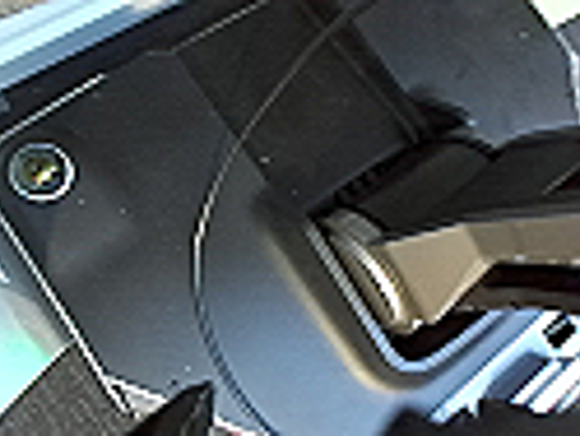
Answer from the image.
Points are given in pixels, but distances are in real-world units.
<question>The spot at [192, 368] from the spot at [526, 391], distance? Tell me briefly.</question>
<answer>Close to 32.5 centimeters.</answer>
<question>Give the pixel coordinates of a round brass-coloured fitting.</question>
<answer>[39, 173]</answer>
